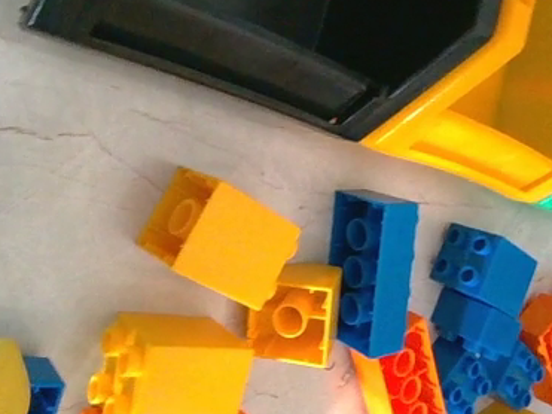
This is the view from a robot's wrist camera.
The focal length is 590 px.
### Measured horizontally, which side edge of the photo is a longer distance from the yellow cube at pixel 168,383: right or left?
right

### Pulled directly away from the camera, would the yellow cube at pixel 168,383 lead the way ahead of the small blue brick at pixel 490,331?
no

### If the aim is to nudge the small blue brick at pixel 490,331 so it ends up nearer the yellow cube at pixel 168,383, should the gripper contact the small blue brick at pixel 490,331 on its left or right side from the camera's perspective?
right

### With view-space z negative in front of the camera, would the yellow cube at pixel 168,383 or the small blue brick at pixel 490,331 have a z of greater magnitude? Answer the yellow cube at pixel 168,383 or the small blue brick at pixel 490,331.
the small blue brick

